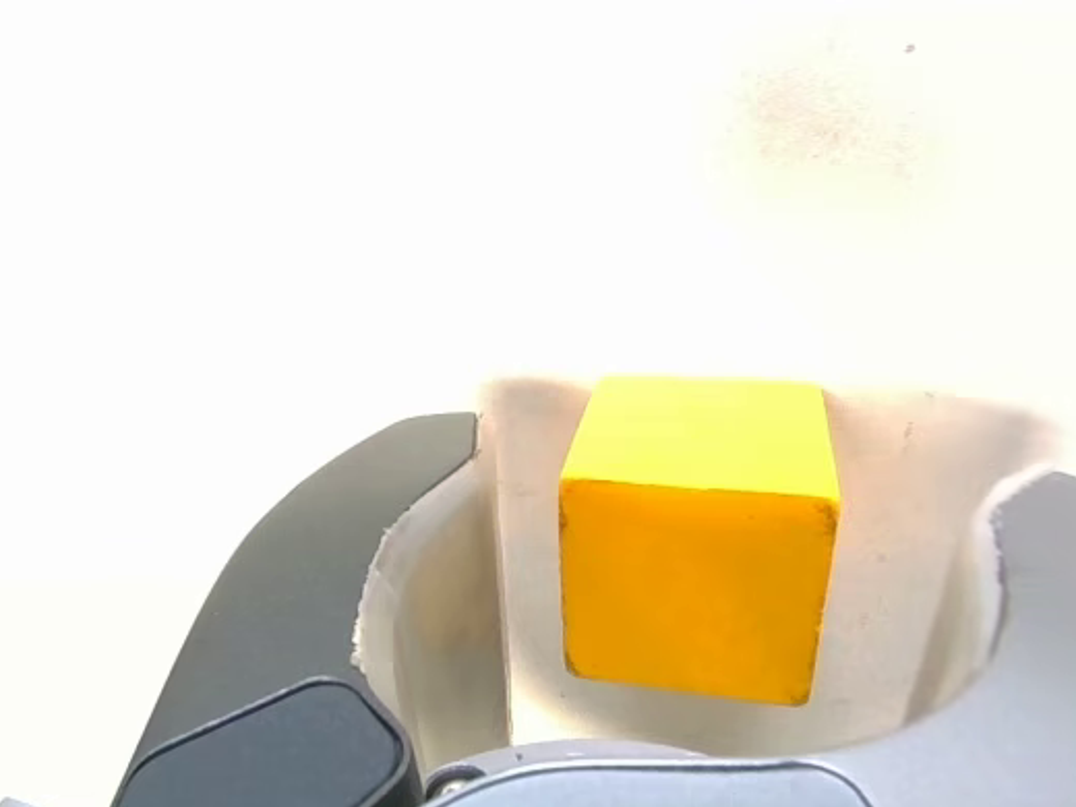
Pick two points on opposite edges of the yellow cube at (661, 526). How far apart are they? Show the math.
Physical size ≈ 3.6 cm
Edges: (562, 513), (833, 550)
Size in the image = √((833 − 562)² + (550 − 513)²) = 274 px
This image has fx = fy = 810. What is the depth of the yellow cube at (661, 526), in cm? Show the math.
Depth = focal length × physical size / size in the image = 810 × 3.6 / 274 = 10.6 cm
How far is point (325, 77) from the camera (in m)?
0.14
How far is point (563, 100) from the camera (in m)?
0.13
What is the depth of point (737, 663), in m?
0.12
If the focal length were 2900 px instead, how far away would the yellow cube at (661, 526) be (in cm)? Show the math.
Depth = focal length × physical size / size in the image = 2900 × 3.6 / 274 = 38.1 cm
